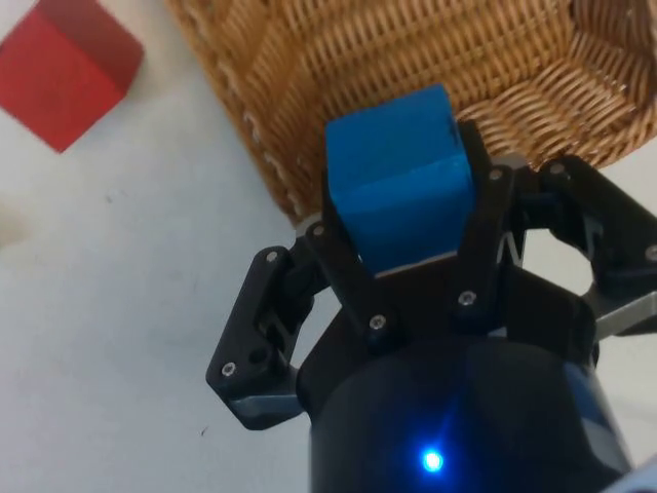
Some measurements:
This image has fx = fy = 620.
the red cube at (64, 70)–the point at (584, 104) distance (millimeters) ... 242
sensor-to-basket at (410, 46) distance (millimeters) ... 311
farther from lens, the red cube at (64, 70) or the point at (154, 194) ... point at (154, 194)
